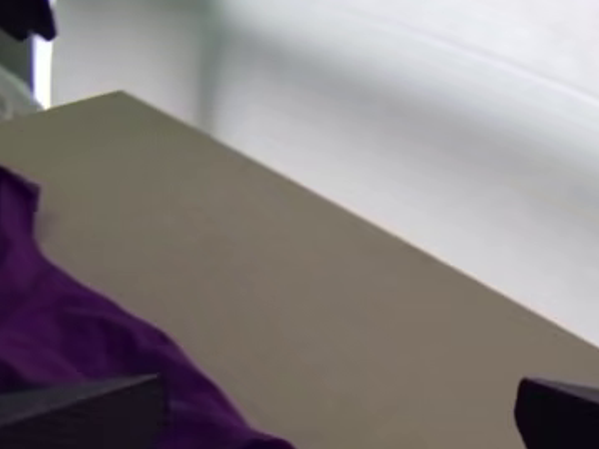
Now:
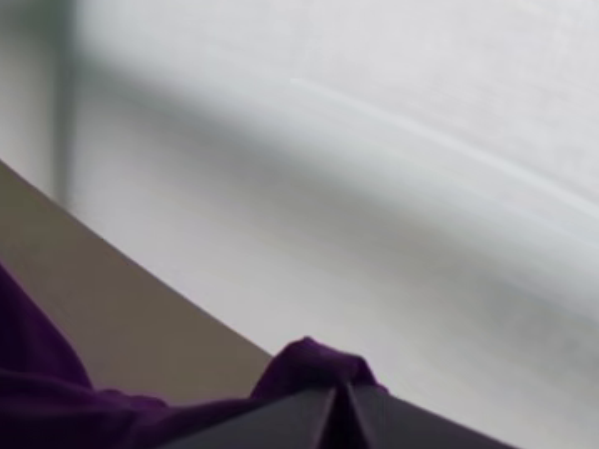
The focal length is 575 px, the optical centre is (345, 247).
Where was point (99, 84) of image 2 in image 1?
[240, 46]
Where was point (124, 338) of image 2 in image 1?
[277, 224]
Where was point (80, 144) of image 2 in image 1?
[224, 97]
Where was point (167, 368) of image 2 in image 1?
[313, 244]
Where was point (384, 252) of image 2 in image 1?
[481, 162]
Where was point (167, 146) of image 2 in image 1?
[304, 90]
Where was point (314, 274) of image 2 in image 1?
[425, 185]
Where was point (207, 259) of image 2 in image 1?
[336, 181]
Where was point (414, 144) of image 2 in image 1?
[501, 76]
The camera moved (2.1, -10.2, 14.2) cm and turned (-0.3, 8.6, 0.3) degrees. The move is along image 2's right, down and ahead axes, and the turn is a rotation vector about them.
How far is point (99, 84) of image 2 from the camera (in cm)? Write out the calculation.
Same point in image 1: (240, 46)
Lens distortion: too large to triangulate
Depth ≈ 58.5 cm
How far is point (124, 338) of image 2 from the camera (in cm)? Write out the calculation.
Same point in image 1: (277, 224)
Lens distortion: too large to triangulate
Depth ≈ 45.0 cm
